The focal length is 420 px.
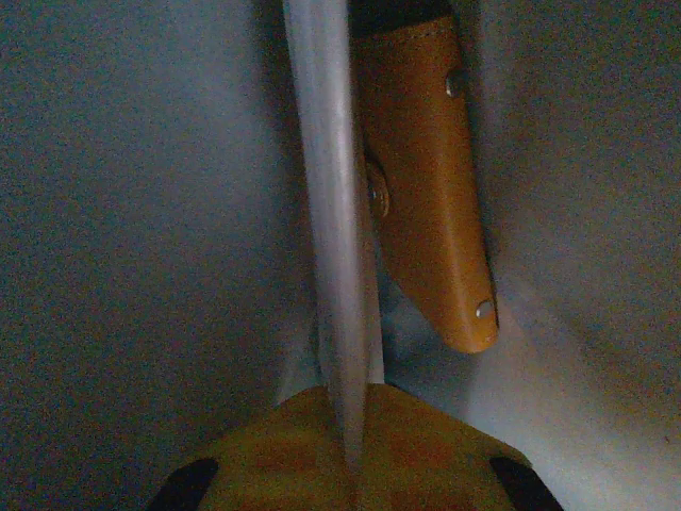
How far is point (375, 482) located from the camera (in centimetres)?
5.8

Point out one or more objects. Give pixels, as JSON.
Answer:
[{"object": "thin pale grey strip", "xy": [332, 213]}]

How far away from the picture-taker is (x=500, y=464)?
0.200ft

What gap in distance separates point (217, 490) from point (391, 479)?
2.4 cm

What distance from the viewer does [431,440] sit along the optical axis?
0.070 m

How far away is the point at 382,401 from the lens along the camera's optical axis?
0.083 metres

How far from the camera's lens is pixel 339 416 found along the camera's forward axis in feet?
0.248

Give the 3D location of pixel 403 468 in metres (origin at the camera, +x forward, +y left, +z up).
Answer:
(0.060, -0.009, -0.030)

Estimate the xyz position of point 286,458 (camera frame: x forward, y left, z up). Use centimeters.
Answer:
(6.6, 0.8, -3.1)

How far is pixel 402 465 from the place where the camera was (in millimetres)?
61

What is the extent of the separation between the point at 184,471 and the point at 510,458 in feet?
0.160

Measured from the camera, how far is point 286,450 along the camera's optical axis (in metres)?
0.070

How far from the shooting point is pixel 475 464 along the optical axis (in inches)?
2.42

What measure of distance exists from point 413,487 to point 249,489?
0.023 meters
